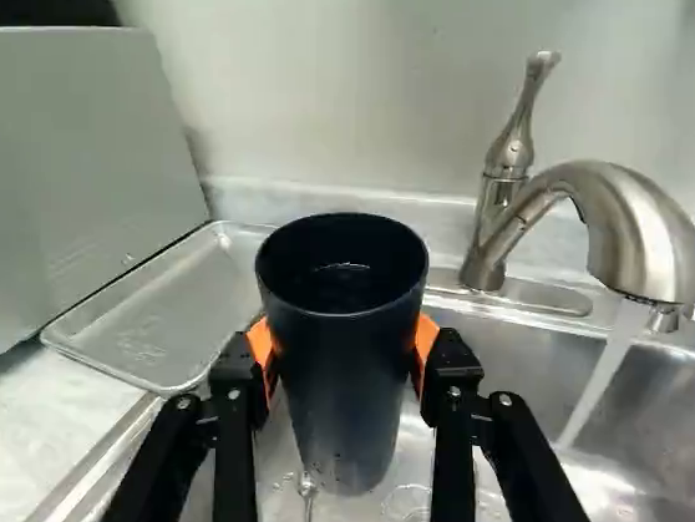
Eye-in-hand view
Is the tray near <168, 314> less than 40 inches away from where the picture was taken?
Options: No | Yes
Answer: Yes
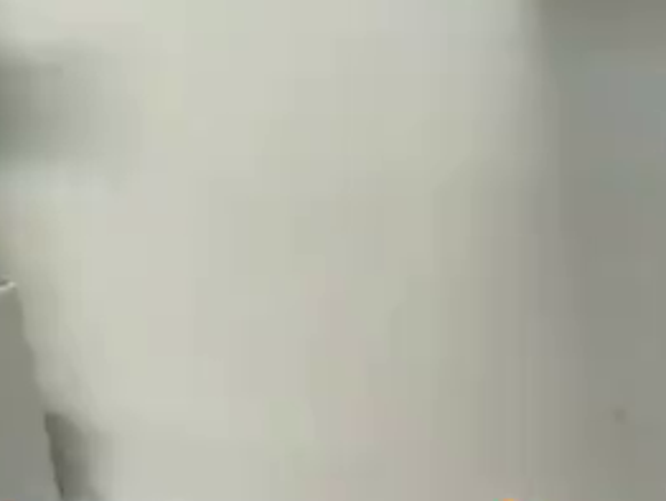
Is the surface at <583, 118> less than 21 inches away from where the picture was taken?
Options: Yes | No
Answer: Yes
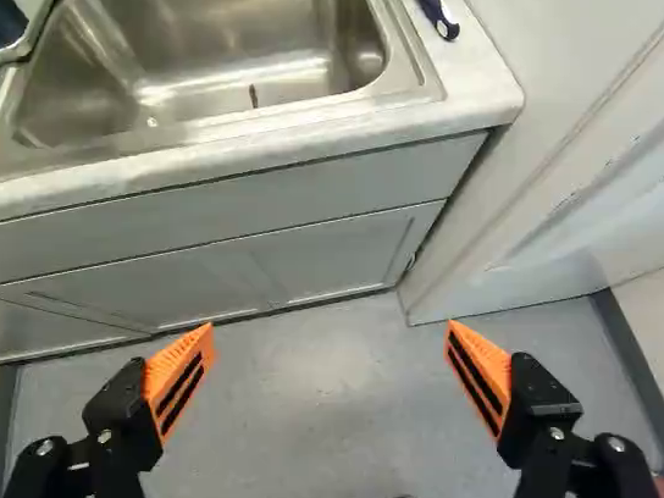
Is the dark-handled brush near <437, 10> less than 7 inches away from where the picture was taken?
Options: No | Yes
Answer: No
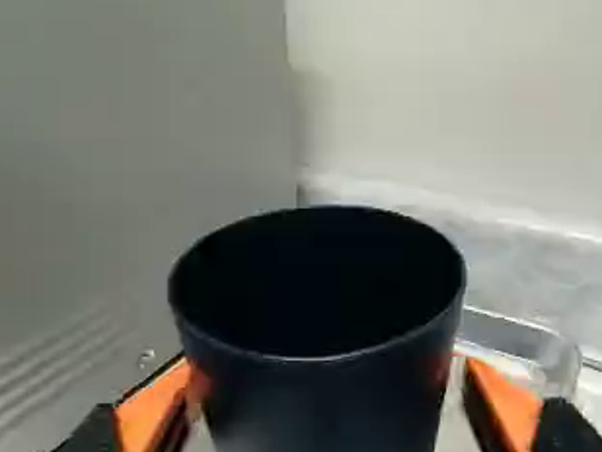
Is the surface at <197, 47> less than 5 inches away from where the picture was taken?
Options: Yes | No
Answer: No
